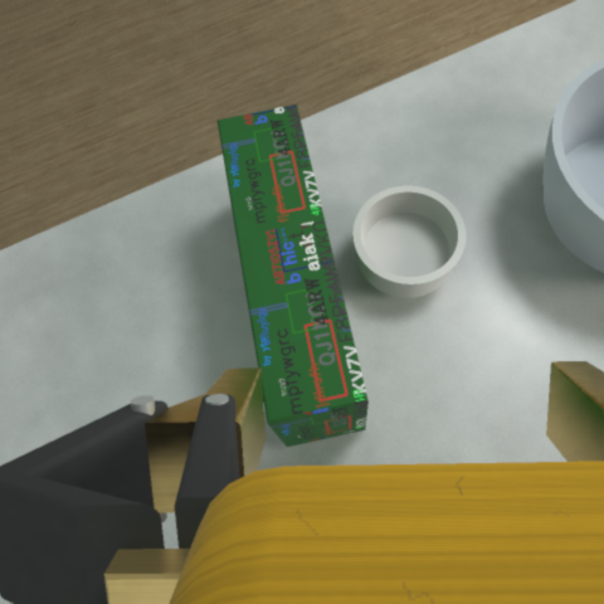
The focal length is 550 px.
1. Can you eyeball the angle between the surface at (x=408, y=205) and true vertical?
approx. 7 deg
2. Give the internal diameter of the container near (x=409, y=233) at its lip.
approx. 4 cm
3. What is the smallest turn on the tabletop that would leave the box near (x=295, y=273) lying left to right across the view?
approx. 79 deg
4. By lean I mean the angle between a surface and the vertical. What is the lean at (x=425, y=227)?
approx. 89 deg
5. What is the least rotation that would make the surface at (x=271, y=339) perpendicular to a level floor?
approx. 90 deg
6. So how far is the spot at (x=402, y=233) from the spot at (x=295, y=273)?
approx. 8 cm
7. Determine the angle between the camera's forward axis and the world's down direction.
approx. 23 deg
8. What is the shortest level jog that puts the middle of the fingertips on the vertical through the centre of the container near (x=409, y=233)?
approx. 10 cm
